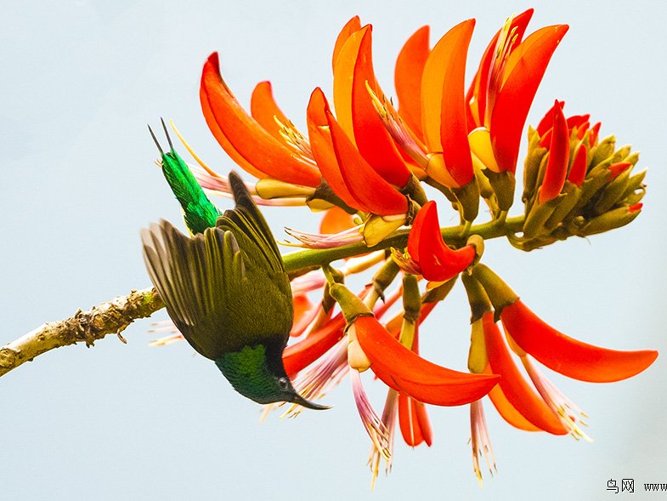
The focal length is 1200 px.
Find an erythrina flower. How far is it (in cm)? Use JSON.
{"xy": [392, 196], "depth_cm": 27.6}
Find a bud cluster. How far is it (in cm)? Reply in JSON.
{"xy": [580, 179], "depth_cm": 28.7}
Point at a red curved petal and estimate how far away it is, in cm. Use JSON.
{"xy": [448, 101], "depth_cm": 27.6}
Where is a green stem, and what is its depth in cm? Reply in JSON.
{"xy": [396, 241], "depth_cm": 29.0}
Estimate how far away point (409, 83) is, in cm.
32.3
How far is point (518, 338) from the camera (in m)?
0.30
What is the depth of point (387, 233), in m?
0.28
